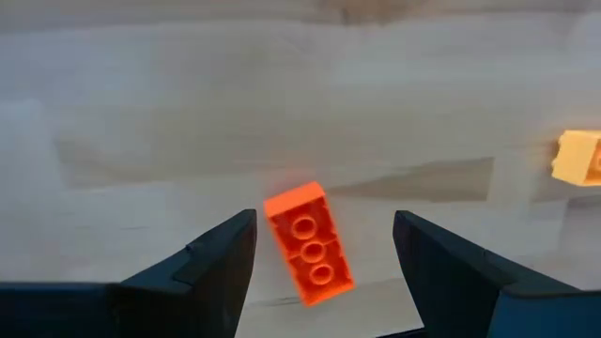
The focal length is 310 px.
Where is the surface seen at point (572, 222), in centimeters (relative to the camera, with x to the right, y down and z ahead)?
(20.5, 3.9, 22.8)

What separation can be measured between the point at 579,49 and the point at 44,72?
0.291m

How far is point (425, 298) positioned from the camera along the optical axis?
8.6 cm

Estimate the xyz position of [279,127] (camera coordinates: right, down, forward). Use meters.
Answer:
(-0.012, -0.024, 0.164)

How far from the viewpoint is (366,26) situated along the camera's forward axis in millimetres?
156

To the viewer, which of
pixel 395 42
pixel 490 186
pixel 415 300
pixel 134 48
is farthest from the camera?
pixel 490 186

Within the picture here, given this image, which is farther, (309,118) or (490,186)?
(490,186)

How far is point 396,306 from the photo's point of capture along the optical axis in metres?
0.221

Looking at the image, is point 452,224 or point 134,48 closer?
point 134,48

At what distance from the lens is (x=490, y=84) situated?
7.05 inches

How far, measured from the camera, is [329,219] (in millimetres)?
161

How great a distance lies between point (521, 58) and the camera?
0.178 meters

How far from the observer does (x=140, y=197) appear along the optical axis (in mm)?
162

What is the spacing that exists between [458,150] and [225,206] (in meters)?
0.146

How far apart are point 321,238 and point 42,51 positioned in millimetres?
158

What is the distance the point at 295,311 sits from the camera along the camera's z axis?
0.205m

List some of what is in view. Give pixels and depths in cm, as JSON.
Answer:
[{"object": "red-orange block", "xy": [310, 246], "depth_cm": 16.7}]

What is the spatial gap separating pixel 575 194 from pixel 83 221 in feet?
1.055
